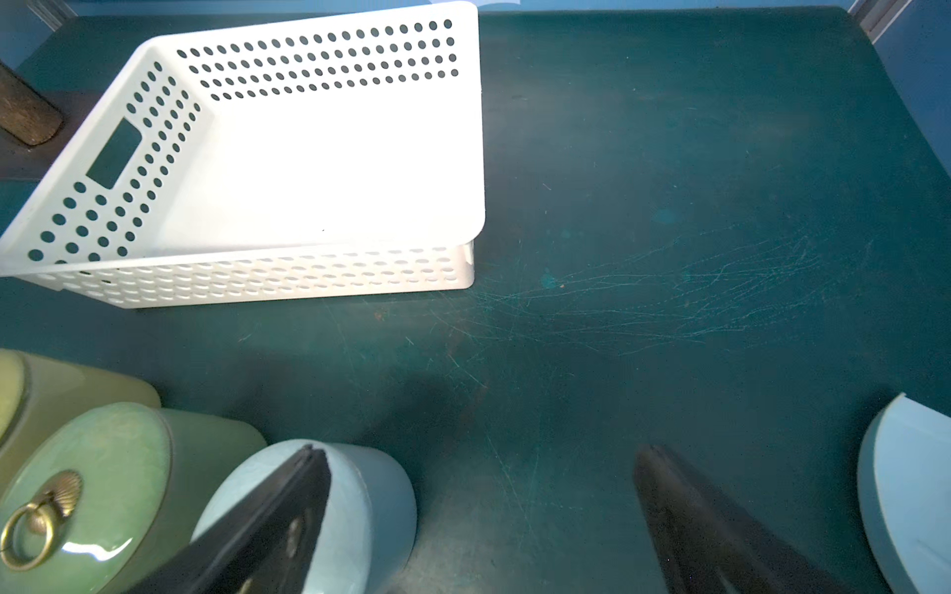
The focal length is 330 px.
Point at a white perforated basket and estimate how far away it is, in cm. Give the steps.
Position in the image: (298, 178)
Edge pixels: (231, 29), (247, 300)
Apparent size = √((247 − 231)² + (300 − 29)²) = 271 px
True size ≈ 26.5 cm
Distance = focal length × true size / apparent size = 330 × 26.5 / 271 = 32.3 cm
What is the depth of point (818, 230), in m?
0.292
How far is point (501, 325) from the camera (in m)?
0.270
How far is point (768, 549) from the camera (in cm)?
6.1
